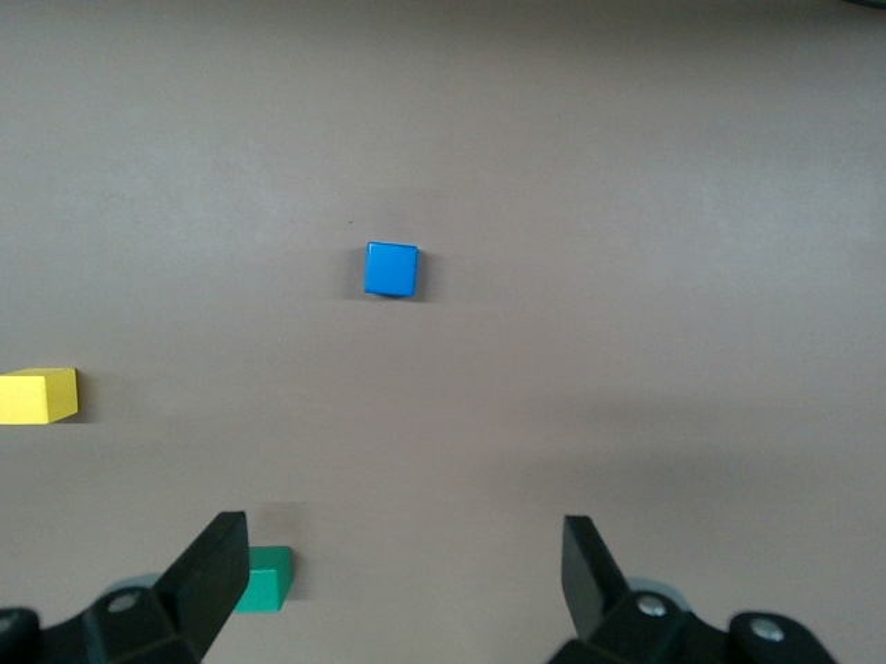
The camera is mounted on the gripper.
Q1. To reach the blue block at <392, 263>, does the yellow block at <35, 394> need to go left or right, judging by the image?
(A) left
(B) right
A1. B

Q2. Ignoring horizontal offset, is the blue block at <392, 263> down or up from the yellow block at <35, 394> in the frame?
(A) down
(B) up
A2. B

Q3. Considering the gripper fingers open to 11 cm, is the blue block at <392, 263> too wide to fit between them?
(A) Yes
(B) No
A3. B

